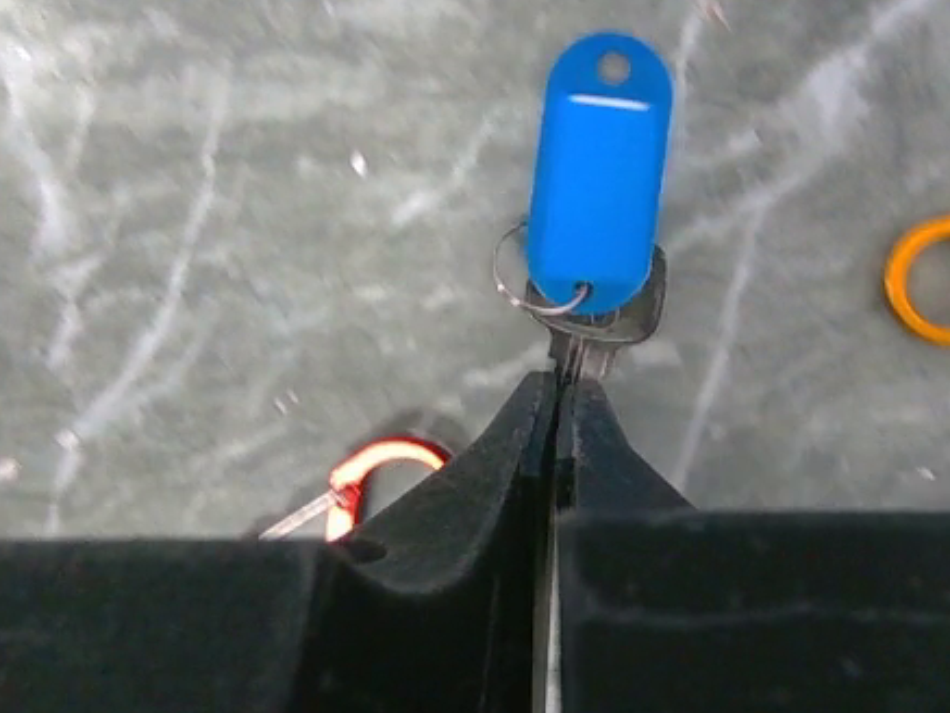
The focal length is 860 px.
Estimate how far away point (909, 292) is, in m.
0.153
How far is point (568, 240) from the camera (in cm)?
14.4
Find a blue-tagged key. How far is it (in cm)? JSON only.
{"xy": [607, 114], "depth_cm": 14.2}
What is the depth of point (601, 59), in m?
0.145
